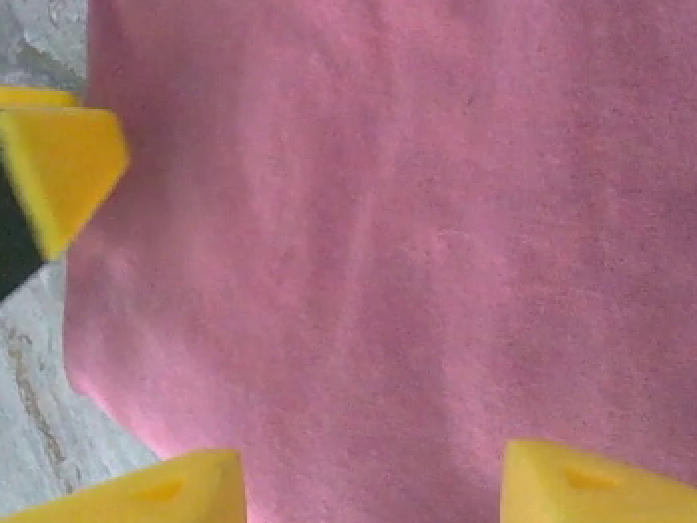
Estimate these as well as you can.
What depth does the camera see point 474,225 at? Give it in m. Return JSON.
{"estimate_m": 0.158}
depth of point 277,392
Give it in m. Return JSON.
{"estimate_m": 0.191}
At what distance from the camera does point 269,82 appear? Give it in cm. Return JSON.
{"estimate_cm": 19.0}
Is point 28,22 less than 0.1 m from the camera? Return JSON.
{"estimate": false}
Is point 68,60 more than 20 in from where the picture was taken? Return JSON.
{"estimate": false}
